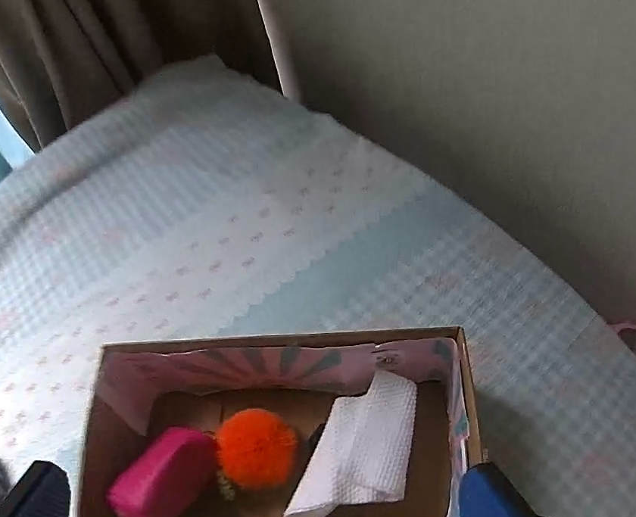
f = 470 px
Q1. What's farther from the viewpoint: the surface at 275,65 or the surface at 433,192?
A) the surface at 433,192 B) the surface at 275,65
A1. B

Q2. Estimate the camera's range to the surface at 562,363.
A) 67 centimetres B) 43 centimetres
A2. B

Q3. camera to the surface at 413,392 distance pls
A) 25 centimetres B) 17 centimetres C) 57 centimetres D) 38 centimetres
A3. D

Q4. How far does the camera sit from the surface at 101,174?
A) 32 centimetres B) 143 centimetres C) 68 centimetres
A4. C

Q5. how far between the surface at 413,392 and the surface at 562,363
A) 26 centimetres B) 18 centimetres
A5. B

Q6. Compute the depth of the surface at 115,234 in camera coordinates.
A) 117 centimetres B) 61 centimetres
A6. B

